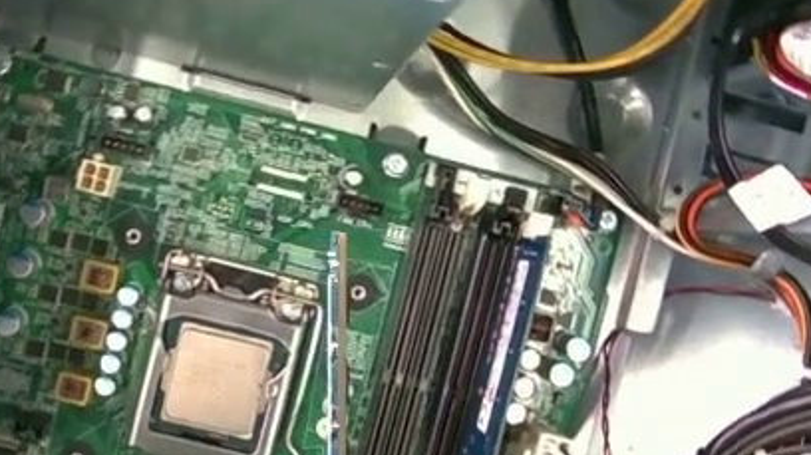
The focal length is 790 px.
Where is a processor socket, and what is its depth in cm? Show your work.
Pixel: (223, 366)
Edges: (152, 356), (294, 390)
Size in pixels = √((294 - 152)² + (390 - 356)²) = 146 px
Actual size ≈ 4.6 cm
Depth = focal length · actual size / size in pixels = 790 · 4.6 / 146 = 24.9 cm
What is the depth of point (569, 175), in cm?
26.4
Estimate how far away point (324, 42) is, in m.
0.18
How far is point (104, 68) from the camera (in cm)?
26.4
